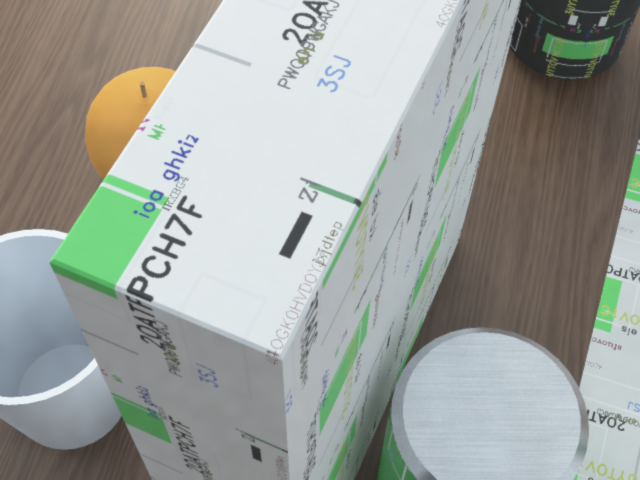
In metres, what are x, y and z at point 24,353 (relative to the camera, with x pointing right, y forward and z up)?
(-0.143, 0.484, -0.055)

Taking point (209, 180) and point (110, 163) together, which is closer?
point (209, 180)

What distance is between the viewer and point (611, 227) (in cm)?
54.0

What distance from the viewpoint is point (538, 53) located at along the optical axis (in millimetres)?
573

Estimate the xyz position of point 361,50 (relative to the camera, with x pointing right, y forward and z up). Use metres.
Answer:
(0.010, 0.238, 0.045)

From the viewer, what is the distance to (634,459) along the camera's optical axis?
1.561 feet

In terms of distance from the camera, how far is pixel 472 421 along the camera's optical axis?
37.0cm

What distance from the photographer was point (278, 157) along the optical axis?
0.729 ft

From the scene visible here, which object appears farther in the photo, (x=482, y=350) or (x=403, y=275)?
(x=482, y=350)

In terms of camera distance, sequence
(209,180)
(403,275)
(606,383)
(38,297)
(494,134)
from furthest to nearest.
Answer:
(494,134) → (606,383) → (38,297) → (403,275) → (209,180)

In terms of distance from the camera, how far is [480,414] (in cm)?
37.1

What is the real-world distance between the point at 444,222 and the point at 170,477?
159 millimetres

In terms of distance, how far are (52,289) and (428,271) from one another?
17.3 cm

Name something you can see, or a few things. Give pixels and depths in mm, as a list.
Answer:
- cup (46, 351): 496 mm

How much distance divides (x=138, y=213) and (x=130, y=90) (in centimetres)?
30.2

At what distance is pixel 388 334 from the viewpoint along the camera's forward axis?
372 mm

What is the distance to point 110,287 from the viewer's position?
20.6 centimetres

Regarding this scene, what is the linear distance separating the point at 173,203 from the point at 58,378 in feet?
0.985
